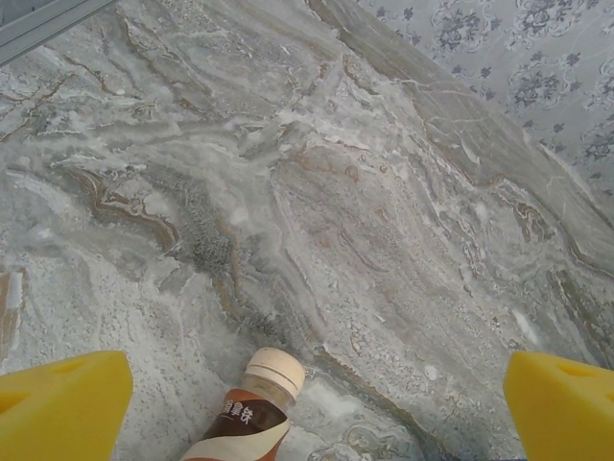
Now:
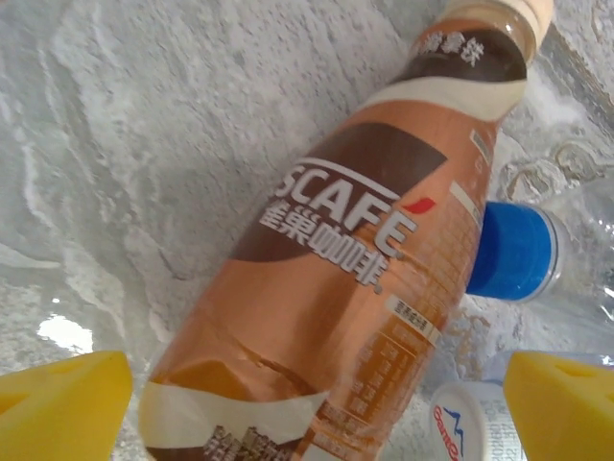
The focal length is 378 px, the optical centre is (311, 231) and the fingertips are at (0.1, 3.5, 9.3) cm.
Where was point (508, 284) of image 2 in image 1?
out of view
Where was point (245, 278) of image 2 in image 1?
out of view
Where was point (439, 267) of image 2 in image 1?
out of view
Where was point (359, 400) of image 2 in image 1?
out of view
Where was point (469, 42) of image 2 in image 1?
[245, 409]
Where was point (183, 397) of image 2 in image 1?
out of view
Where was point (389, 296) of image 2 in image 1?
out of view
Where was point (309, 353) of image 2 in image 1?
out of view
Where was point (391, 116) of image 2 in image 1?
out of view
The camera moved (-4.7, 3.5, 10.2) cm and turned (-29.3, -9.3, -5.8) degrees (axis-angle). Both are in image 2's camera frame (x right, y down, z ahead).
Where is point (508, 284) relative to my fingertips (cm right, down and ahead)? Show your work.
Same point in image 1: out of view, so can't triangulate
Depth by eye ≈ 10.9 cm
Right of the camera = (x - centre x) × depth / focal length = (508 - 311) × 10.9 / 378 = 5.7 cm
Down from the camera = (y - centre y) × depth / focal length = (284 - 231) × 10.9 / 378 = 1.5 cm
From the fingertips = (right, down, depth) - fingertips = (5.7, 1.5, 10.9) - (0.1, 3.5, 9.3) = (5.6, -2.0, 1.6) cm
Between the fingers? no
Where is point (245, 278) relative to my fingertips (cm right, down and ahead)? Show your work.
Same point in image 1: out of view, so can't triangulate
Depth by eye ≈ 8.3 cm
Right of the camera = (x - centre x) × depth / focal length = (245 - 311) × 8.3 / 378 = -1.4 cm
Down from the camera = (y - centre y) × depth / focal length = (278 - 231) × 8.3 / 378 = 1.0 cm
From the fingertips = (right, down, depth) - fingertips = (-1.4, 1.0, 8.3) - (0.1, 3.5, 9.3) = (-1.5, -2.5, -1.0) cm
Between the fingers? no
